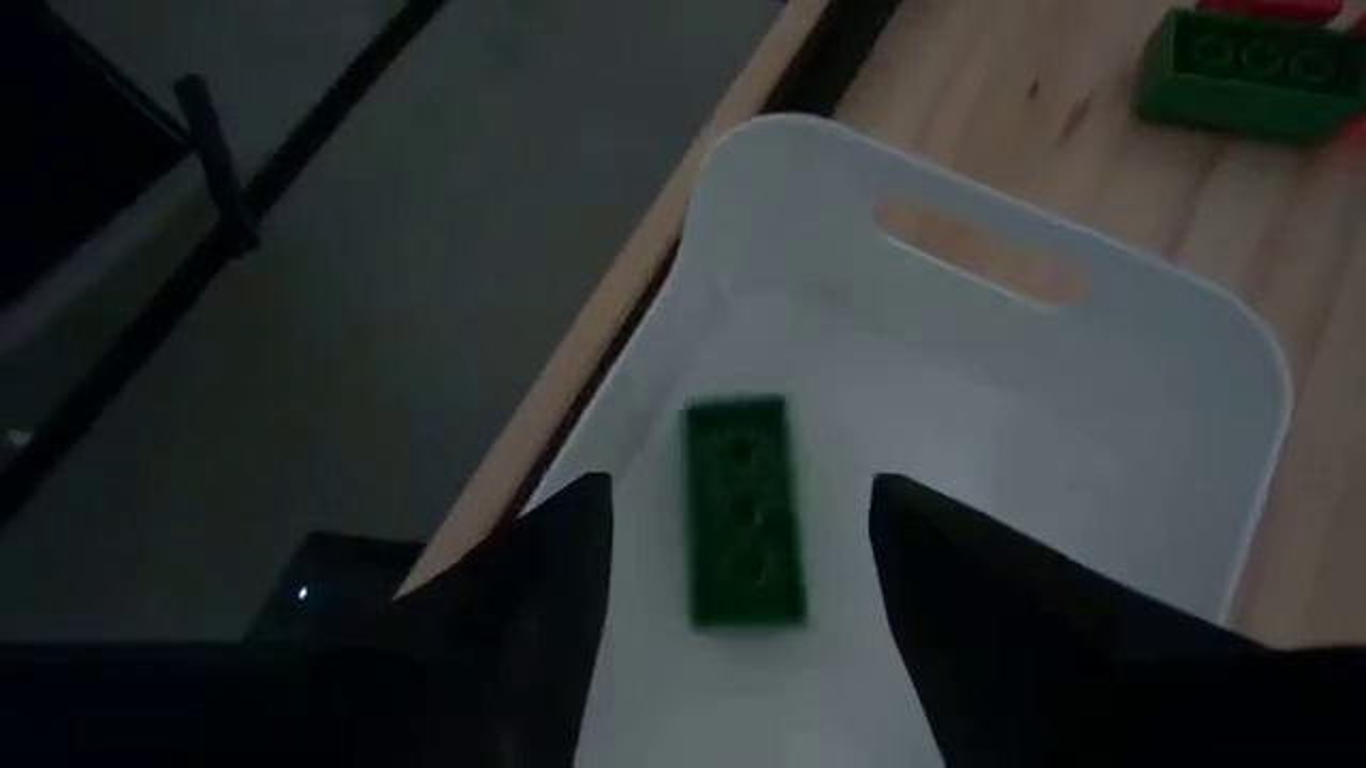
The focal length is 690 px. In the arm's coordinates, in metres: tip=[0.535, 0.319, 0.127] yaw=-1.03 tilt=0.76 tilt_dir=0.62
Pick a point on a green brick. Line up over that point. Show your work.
Green brick: pixel (741, 510)
Where the gripper would land: (749, 579)
Gap right in the picture ≈ -0.002 m
Gap up in the picture ≈ 0.019 m
Picture right, in the arm's axes = (cos(yaw), sin(yaw)) = (cos(-1.03), sin(-1.03)) = (0.515, -0.857)
Picture up, in the arm's axes = (-sin(yaw), cos(yaw)) = (0.857, 0.515)
Move = gap right × picture right + gap up × picture up = -0.002 × (0.515, -0.857) + 0.019 × (0.857, 0.515) = (0.015, 0.011) m
Goal = tip + move = (0.535, 0.319) + (0.015, 0.011) = (0.550, 0.330) m
Length of the move = √(0.015² + 0.011²) = 0.019 m
Lined up to begin with (within 0.02 m)? 0.019 < 0.02, so yes
